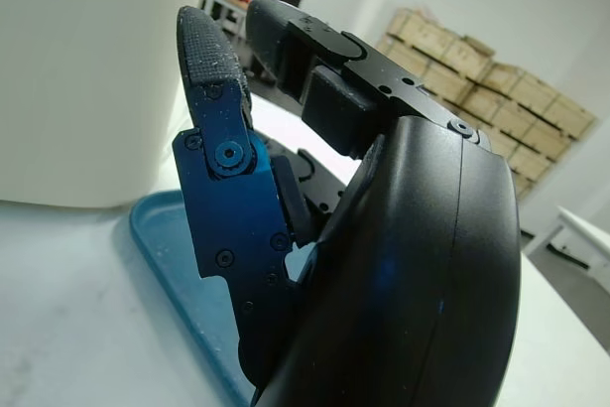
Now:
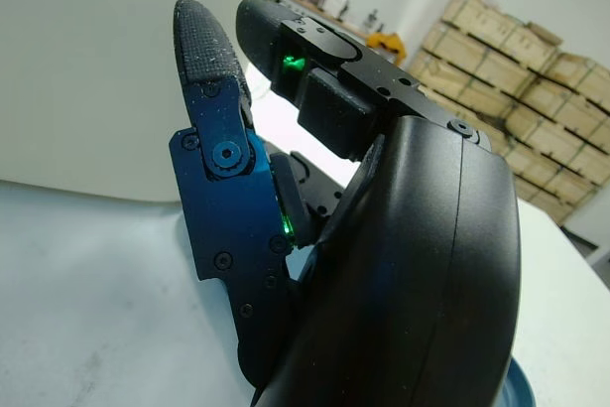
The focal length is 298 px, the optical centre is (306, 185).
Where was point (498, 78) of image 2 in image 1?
[440, 87]
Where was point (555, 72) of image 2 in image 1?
[490, 81]
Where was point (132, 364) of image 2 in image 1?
[66, 369]
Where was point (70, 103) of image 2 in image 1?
out of view
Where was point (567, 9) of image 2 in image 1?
[498, 23]
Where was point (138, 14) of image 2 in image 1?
[63, 17]
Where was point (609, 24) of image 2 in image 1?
[535, 36]
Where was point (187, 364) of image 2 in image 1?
[126, 365]
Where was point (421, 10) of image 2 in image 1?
[368, 23]
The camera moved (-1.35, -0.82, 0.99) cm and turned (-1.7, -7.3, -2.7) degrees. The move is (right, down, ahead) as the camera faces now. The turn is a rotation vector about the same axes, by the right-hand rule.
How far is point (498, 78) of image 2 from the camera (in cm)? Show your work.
Same point in image 1: (440, 87)
Lens distortion: small
With the camera's turn undone = (440, 87) rotated by (1.7, 7.3, 2.7) degrees = (496, 78)
Parallax in x = 496 - 498 = -2 px, too small to triangulate
Depth: about 282.8 cm
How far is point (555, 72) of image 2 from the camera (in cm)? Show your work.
Same point in image 1: (490, 81)
Lens distortion: small
With the camera's turn undone = (490, 81) rotated by (1.7, 7.3, 2.7) degrees = (555, 71)
Parallax in y = 71 - 72 = -1 px, too small to triangulate
Depth: about 282.1 cm
